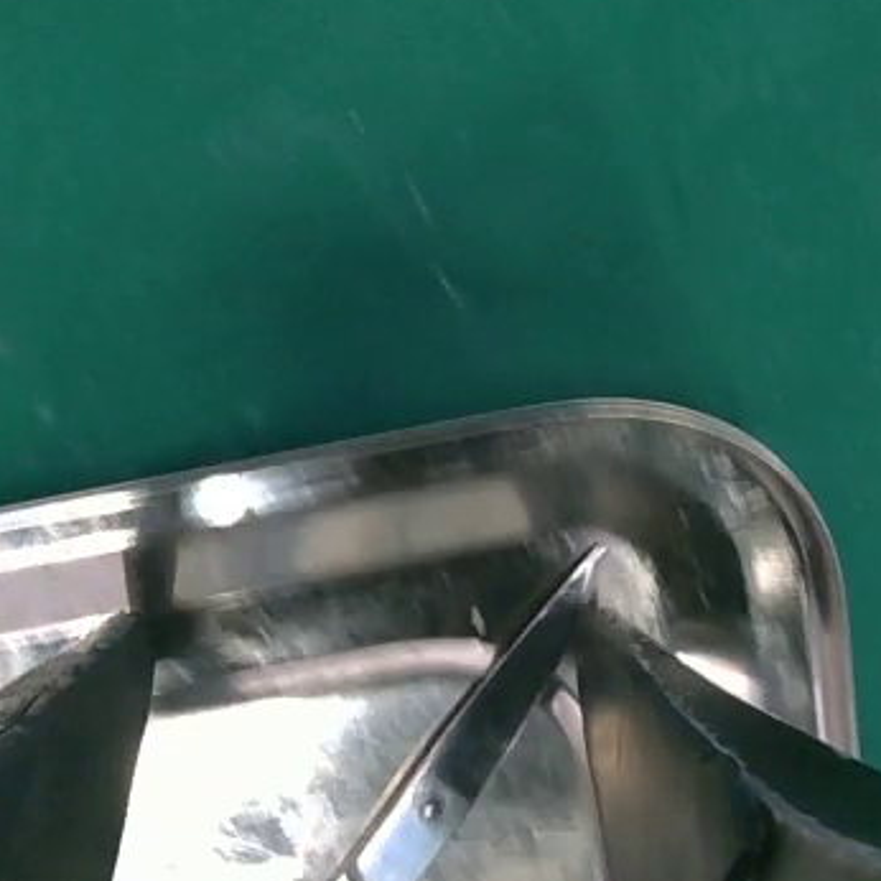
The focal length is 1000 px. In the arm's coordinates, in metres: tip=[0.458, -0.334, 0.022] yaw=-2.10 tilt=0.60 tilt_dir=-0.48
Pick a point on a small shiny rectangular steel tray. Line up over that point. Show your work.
Small shiny rectangular steel tray: pixel (329, 584)
Spot straight below the gripper: (367, 619)
Error right in the image ≈ -0.005 m
Error up in the image ≈ 0.005 m
Image right, in the arm's axes = (cos(yaw), sin(yaw)) = (cos(-2.10), sin(-2.10)) = (-0.505, -0.863)
Image up, in the arm's axes = (-sin(yaw), cos(yaw)) = (0.863, -0.505)
Move = error right · image right + error up · image up = -0.005 · (-0.505, -0.863) + 0.005 · (0.863, -0.505) = (0.007, 0.002) m
Target = tip + move = (0.458, -0.334) + (0.007, 0.002) = (0.465, -0.332) m
Distance to move = √(0.007² + 0.002²) = 0.007 m
Lined up already (within 0.02 m)? 0.007 < 0.02, so yes
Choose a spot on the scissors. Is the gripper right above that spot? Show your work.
Scissors: pixel (431, 795)
Spot straight below the gripper: (367, 619)
Error right in the image ≈ 0.010 m
Error up in the image ≈ -0.030 m
Image right, in the arm's axes = (cos(yaw), sin(yaw)) = (cos(-2.10), sin(-2.10)) = (-0.505, -0.863)
Image up, in the arm's axes = (-sin(yaw), cos(yaw)) = (0.863, -0.505)
Move = error right · image right + error up · image up = 0.010 · (-0.505, -0.863) + (-0.030) · (0.863, -0.505) = (-0.031, 0.007) m
Target = tip + move = (0.458, -0.334) + (-0.031, 0.007) = (0.427, -0.327) m
Distance to move = √((-0.031)² + 0.007²) = 0.032 m
Lined up (within 0.02 m)? 0.032 ≥ 0.02, so no
